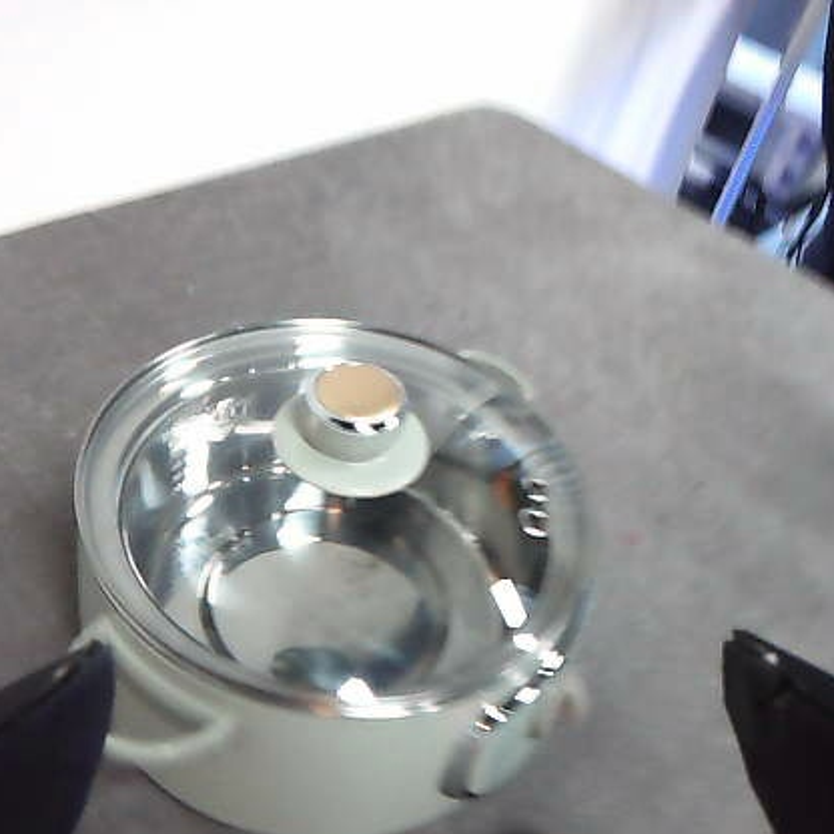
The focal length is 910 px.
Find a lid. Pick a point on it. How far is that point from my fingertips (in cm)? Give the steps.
Where the fingertips would meet: pixel (419, 666), depth ≈ 13.3 cm
Lid: pixel (299, 460), depth ≈ 39.2 cm
Forward = object depth − fingertip depth = 39.2 − 13.3 = 25.9 cm
Right of the fingertips ≈ -5.2 cm
Down from the fingertips ≈ -3.7 cm
Straight-line distance = √(forward² + right² + down²) = √(25.9² + (-5.2)² + (-3.7)²) = 26.7 cm
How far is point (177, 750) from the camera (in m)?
0.349
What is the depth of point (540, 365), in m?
0.750
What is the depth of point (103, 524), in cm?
39.2
